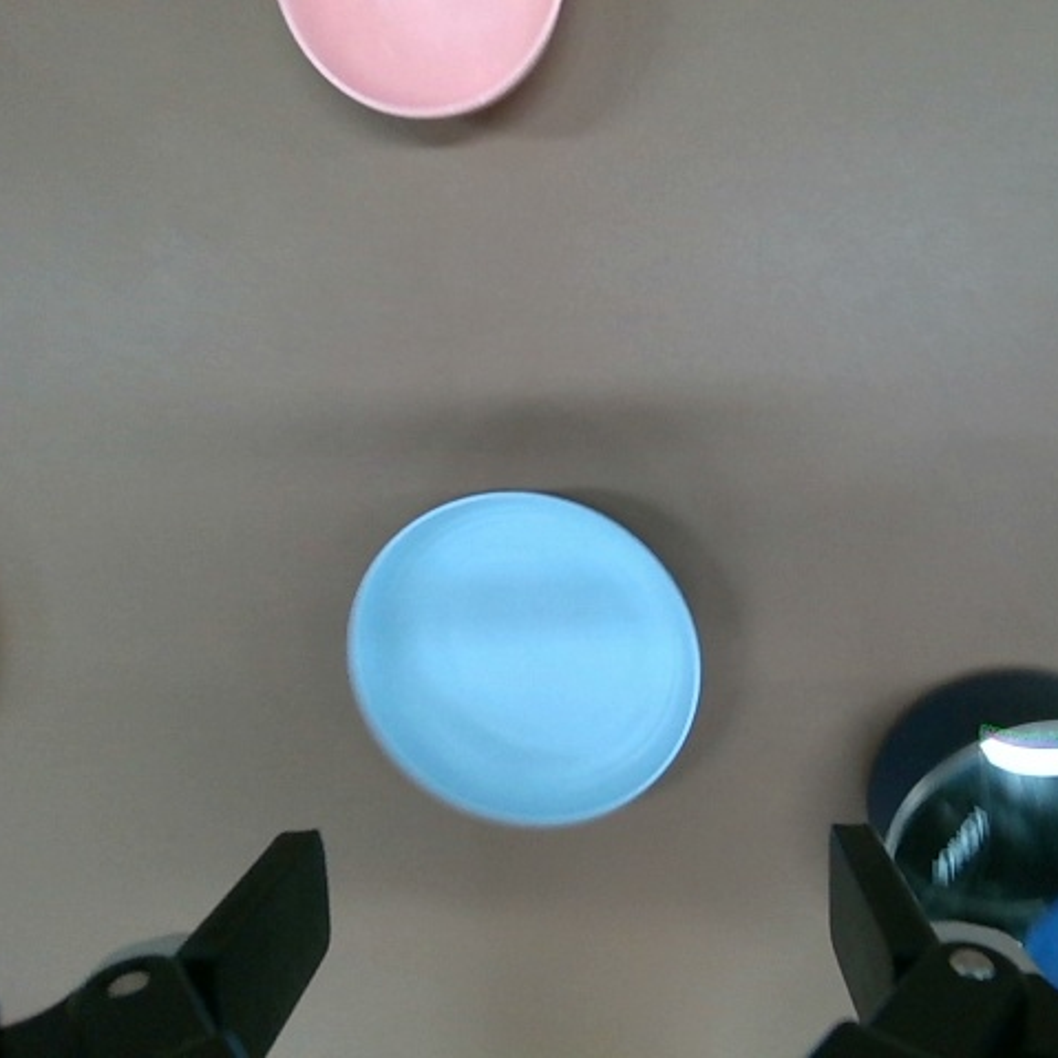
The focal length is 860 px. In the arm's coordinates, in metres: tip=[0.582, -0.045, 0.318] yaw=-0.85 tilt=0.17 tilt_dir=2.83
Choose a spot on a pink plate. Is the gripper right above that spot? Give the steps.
Pink plate: pixel (420, 58)
Spot straight below the gripper: (692, 525)
Error right in the picture ≈ -0.136 m
Error up in the picture ≈ 0.239 m
Picture right, in the arm's axes = (cos(yaw), sin(yaw)) = (cos(-0.85), sin(-0.85)) = (0.660, -0.751)
Picture up, in the arm's axes = (-sin(yaw), cos(yaw)) = (0.751, 0.660)
Move = error right × picture right + error up × picture up = -0.136 × (0.660, -0.751) + 0.239 × (0.751, 0.660) = (0.090, 0.260) m
Target = tip + move = (0.582, -0.045) + (0.090, 0.260) = (0.672, 0.215) m
Length of the move = √(0.090² + 0.260²) = 0.275 m
Lined up (within 0.02 m)? 0.275 ≥ 0.02, so no
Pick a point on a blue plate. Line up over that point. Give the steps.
Blue plate: pixel (524, 643)
Spot straight below the gripper: (692, 525)
Error right in the picture ≈ -0.098 m
Error up in the picture ≈ -0.070 m
Picture right, in the arm's axes = (cos(yaw), sin(yaw)) = (cos(-0.85), sin(-0.85)) = (0.660, -0.751)
Picture up, in the arm's axes = (-sin(yaw), cos(yaw)) = (0.751, 0.660)
Move = error right × picture right + error up × picture up = -0.098 × (0.660, -0.751) + (-0.070) × (0.751, 0.660) = (-0.117, 0.027) m
Target = tip + move = (0.582, -0.045) + (-0.117, 0.027) = (0.465, -0.018) m
Length of the move = √((-0.117)² + 0.027²) = 0.120 m
Already lined up (within 0.02 m)? 0.120 ≥ 0.02, so no
